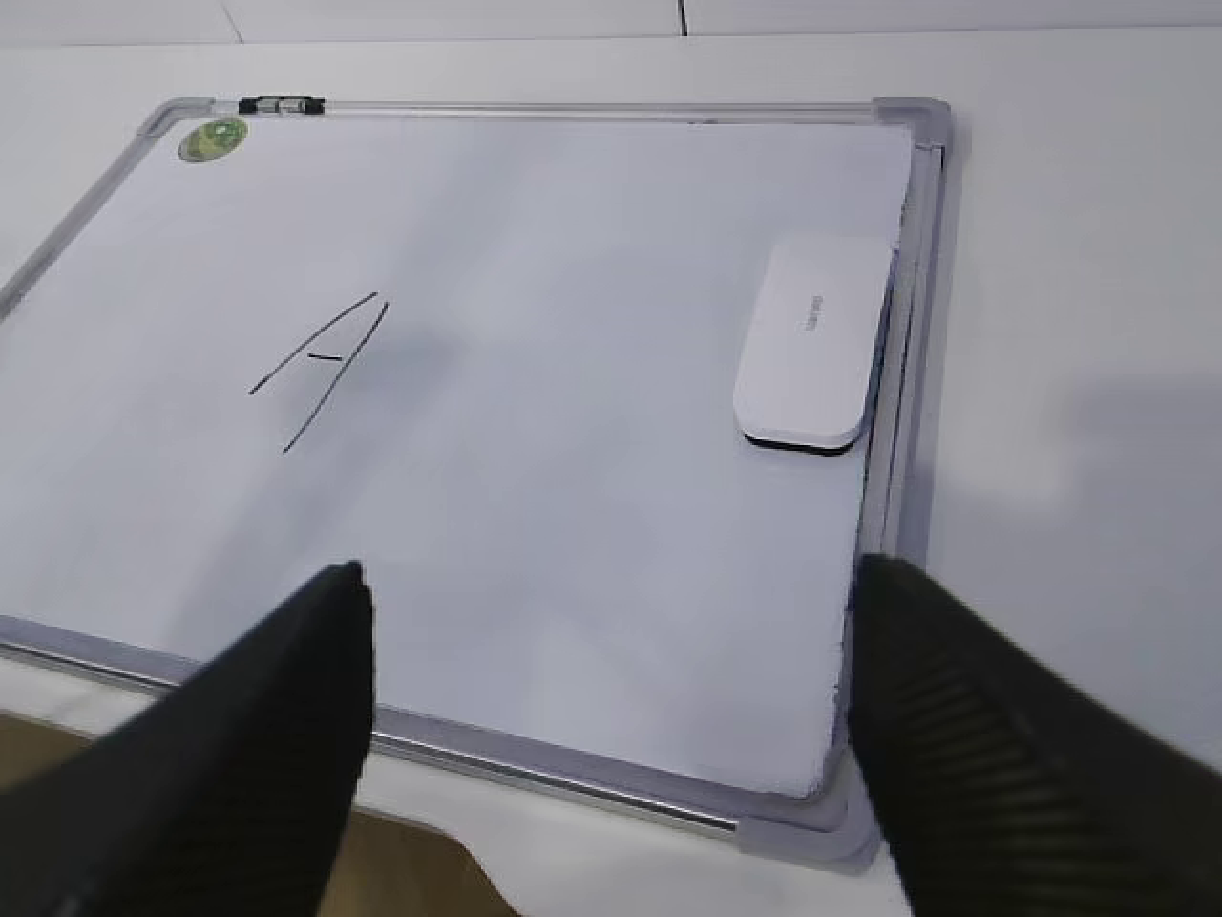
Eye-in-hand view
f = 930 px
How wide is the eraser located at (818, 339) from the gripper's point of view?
About 6.3 centimeters.
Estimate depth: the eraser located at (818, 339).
It's roughly 45.0 centimeters from the lens.
